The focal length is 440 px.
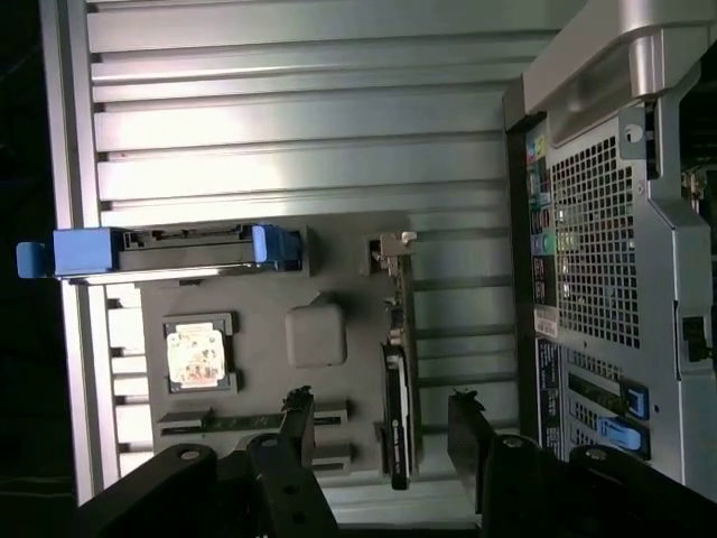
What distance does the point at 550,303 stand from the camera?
316 millimetres

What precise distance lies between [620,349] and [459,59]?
0.826 feet

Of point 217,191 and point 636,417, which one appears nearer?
point 636,417

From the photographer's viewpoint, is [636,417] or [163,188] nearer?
[636,417]

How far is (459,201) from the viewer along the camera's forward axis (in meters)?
0.359

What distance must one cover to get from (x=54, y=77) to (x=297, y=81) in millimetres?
200

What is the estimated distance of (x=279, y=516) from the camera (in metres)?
0.077

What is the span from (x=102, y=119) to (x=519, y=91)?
328mm

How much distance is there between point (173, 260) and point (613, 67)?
0.237 m

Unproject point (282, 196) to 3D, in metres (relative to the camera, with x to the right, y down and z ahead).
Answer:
(-0.061, -0.063, 0.360)

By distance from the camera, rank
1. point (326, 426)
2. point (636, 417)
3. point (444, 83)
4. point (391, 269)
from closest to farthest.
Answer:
point (636, 417)
point (391, 269)
point (326, 426)
point (444, 83)

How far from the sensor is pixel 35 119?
120.2 centimetres

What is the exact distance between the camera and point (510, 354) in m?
0.363

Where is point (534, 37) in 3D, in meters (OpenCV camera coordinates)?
(0.144, -0.191, 0.353)

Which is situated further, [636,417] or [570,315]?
[570,315]

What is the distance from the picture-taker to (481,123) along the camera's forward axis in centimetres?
35.7

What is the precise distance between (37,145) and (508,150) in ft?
4.410

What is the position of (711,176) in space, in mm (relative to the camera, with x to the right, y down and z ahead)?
(277, -76, 340)

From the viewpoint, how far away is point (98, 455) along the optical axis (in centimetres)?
36.5

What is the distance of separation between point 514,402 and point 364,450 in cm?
13.0

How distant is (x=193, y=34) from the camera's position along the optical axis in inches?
14.00

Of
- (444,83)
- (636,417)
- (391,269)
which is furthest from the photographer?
(444,83)

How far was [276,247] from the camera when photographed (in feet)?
0.673
